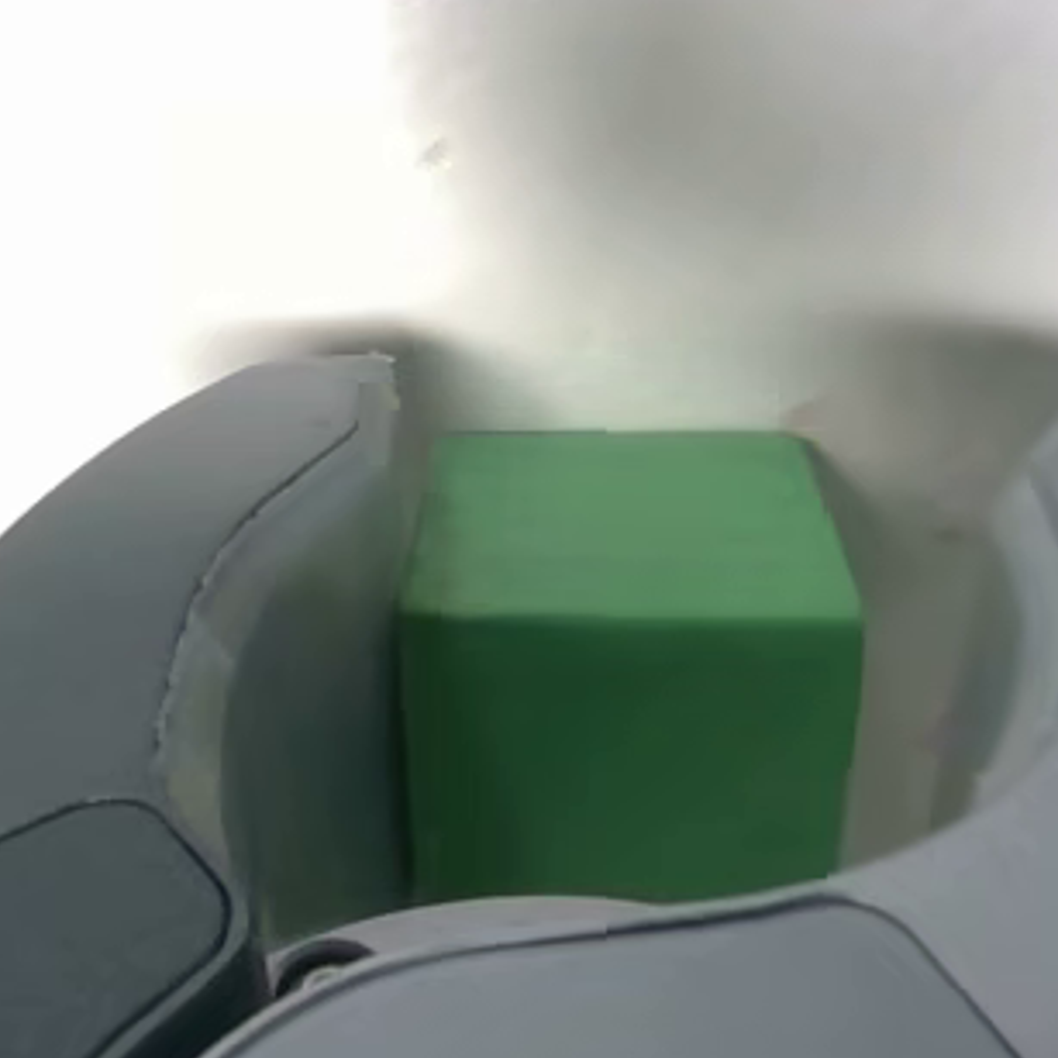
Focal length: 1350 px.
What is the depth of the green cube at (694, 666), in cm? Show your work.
Real size ≈ 4.0 cm
Opposite edges: (401, 666), (859, 666)
Apparent size = 859 − 401 = 458 px
Depth = focal length × real size ÷ apparent size = 1350 × 4.0 ÷ 458 = 11.8 cm
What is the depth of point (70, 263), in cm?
15.1
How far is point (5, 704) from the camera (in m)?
0.082
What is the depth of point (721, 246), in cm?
14.0
